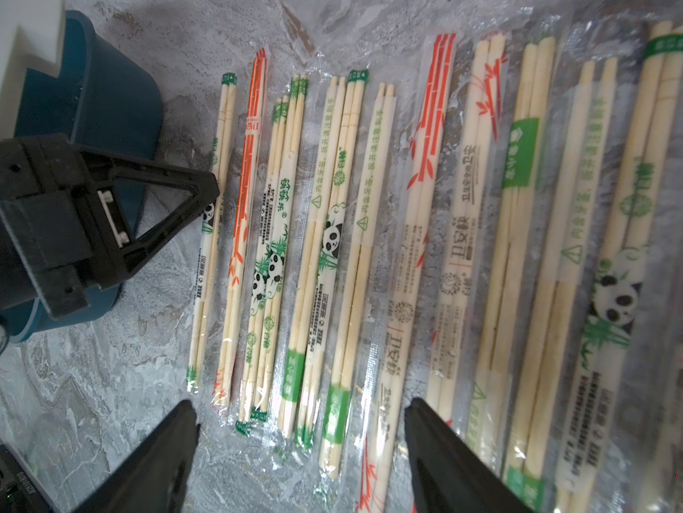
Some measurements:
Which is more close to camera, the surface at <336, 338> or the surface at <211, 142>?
The surface at <336, 338>.
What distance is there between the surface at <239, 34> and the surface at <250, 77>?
Approx. 1.5 inches.
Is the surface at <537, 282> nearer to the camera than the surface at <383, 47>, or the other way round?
The surface at <537, 282>.
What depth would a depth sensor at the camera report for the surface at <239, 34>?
Approx. 8.1 inches.
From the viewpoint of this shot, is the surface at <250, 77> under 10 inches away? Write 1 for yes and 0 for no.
1
